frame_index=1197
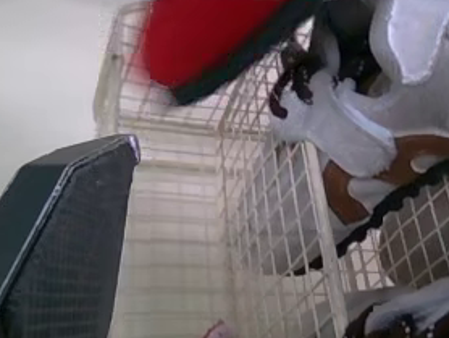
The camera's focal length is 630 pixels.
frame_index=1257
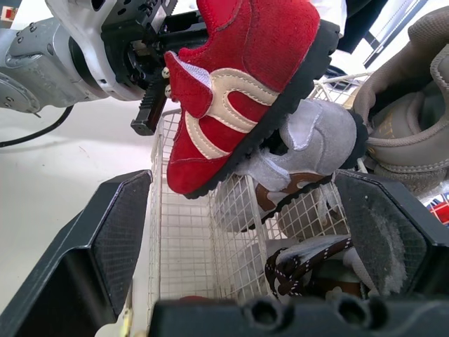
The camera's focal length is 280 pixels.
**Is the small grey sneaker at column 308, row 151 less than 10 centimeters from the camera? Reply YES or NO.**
NO

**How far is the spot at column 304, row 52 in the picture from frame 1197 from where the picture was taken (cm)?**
Approx. 21.6 centimeters

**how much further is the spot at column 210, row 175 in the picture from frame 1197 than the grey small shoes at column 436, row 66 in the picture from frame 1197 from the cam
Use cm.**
Approx. 18.4 centimeters

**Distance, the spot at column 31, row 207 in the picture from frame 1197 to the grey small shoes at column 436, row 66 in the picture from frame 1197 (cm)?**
Approx. 14.3 centimeters

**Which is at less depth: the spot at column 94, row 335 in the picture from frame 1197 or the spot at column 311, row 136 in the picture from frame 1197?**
The spot at column 94, row 335 in the picture from frame 1197

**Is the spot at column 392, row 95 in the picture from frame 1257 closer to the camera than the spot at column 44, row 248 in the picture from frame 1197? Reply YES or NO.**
NO

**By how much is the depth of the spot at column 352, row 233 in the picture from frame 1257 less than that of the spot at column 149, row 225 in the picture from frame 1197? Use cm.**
24.9 centimeters

